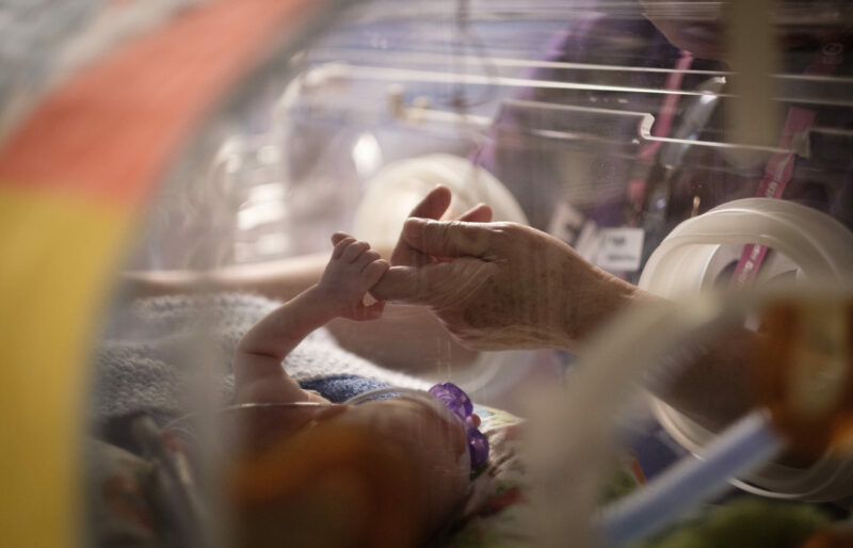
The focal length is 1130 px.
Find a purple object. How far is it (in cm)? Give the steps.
Position in the image: (465, 416)
Opposite edges: (445, 383), (485, 461)
Span in the image = sqrt((485 - 445)**2 + (461 - 383)**2) = 88 px
Actual span ~ 4.8 cm
Distance from the camera = focal length * actual span / span in the image = 1130 * 4.8 / 88 = 61.6 cm
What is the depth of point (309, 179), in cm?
70.4
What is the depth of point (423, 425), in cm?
59.3
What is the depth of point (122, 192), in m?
0.522
